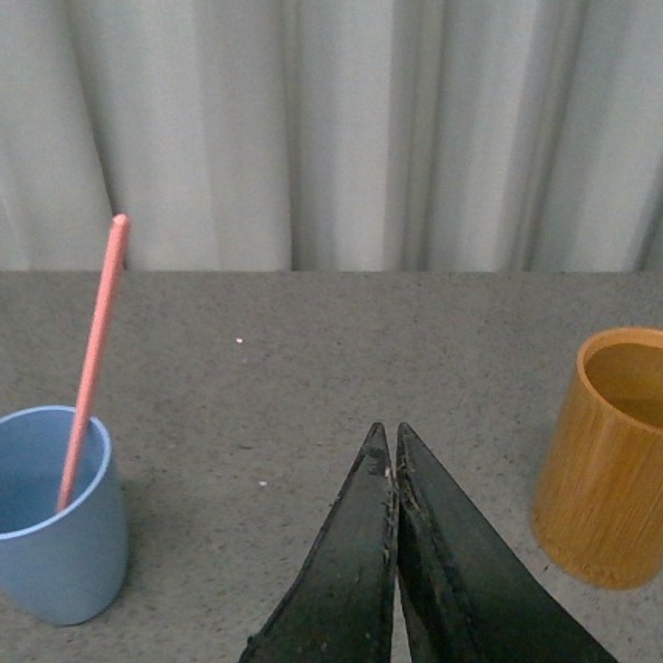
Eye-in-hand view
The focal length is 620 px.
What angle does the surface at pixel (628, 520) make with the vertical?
~1°

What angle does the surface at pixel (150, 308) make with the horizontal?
~0°

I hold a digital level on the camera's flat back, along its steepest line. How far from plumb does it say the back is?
~38°

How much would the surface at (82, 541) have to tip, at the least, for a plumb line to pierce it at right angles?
~83°

